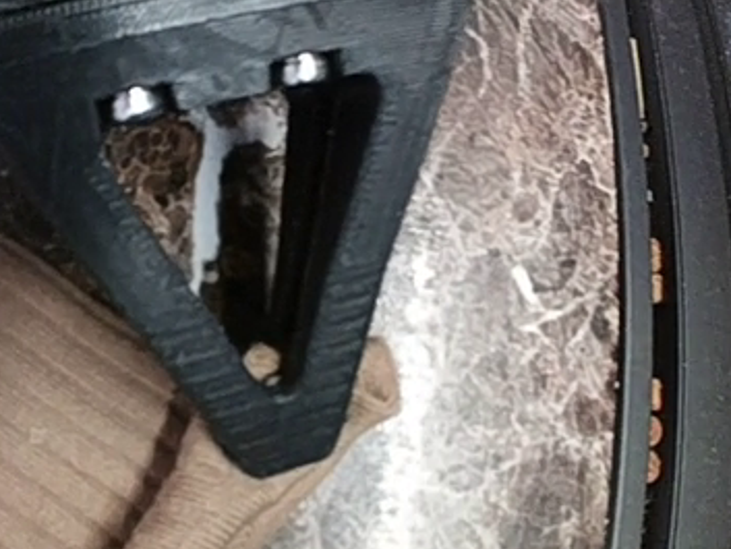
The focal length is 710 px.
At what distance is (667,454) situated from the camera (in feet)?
0.514

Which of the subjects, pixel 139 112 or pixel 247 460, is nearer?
pixel 139 112

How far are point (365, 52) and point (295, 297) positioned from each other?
1.63 inches

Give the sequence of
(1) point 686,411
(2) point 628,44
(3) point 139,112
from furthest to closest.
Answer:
1. (2) point 628,44
2. (1) point 686,411
3. (3) point 139,112

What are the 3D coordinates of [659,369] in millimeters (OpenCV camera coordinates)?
(73, 23, 164)

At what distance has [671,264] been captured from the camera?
0.175 meters

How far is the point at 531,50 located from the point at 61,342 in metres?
0.139

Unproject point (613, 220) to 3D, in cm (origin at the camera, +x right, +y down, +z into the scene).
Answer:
(6.3, -1.3, 17.2)

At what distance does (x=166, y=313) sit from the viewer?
92 millimetres

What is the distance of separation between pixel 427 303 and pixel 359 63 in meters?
0.074

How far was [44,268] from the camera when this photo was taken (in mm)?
127

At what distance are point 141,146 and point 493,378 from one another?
0.089 metres

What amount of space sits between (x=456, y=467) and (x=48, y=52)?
109 millimetres

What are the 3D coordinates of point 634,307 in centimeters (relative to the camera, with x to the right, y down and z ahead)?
(6.6, 0.8, 16.5)

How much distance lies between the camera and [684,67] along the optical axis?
7.88 inches

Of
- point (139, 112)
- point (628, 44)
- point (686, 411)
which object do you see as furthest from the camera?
point (628, 44)

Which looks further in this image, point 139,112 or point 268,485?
point 268,485

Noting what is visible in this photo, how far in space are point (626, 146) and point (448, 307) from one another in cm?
7.4

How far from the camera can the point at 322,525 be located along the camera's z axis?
0.424 ft

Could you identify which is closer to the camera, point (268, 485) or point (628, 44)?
point (268, 485)

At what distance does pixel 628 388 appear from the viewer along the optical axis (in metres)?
0.158

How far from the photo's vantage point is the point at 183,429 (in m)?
0.126

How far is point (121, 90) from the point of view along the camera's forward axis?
0.074m
